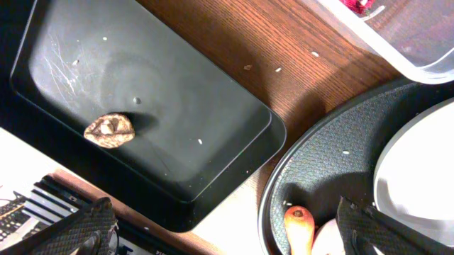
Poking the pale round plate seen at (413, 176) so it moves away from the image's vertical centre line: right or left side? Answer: left
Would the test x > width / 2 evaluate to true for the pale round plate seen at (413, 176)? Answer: yes
